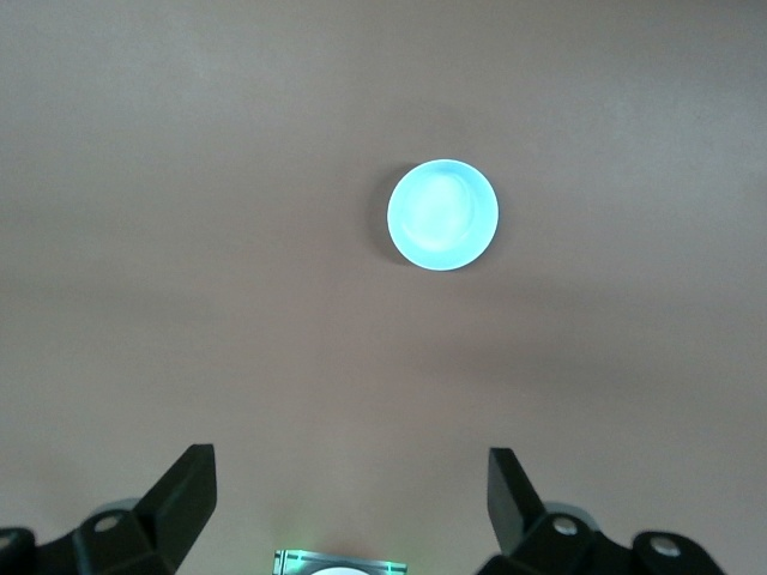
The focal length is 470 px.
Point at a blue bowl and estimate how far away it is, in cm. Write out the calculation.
Pixel: (444, 204)
Edges: (442, 159), (442, 270)
Apparent size = 270 − 159 = 111 px
Real size ≈ 12.1 cm
Depth = focal length × real size ÷ apparent size = 470 × 12.1 ÷ 111 = 51.2 cm
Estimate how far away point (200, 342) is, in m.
0.574
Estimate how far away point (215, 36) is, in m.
0.487
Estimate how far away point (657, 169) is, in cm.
53.0
